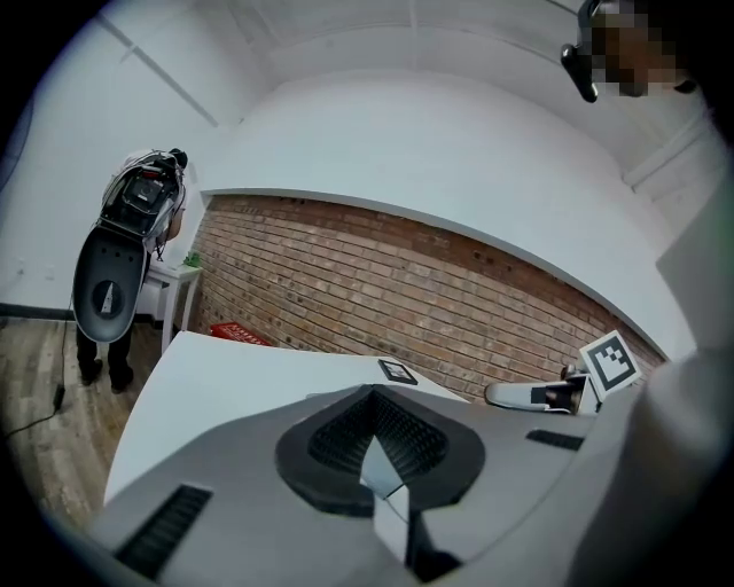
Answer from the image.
Q: distance between the spot at pixel (376, 134) and the spot at pixel (356, 366)? I need it in centimetres. Leave out the unit.

121.7

Report the point-to-point distance between the spot at pixel (291, 269) and the spot at pixel (489, 392). I need it in centimetres. Leave out the unit.

102.0

Camera-wise, the spot at pixel (356, 366) or the spot at pixel (288, 235), which is closer?

spot at pixel (356, 366)

Now find how far the spot at pixel (288, 235) is from the spot at pixel (520, 378). I need it in centimetres. Leave out the unit.

154.5

In terms of distance from the camera, does the spot at pixel (489, 392) exceed the spot at pixel (396, 245)? (yes/no)

no

Estimate the distance between the camera and the spot at pixel (376, 134). I need it in centimetres. Leave out the unit.

80.6

I'd like the distance from the camera to the spot at pixel (291, 269). I need it in centimetres. Leave out the unit.

95.7

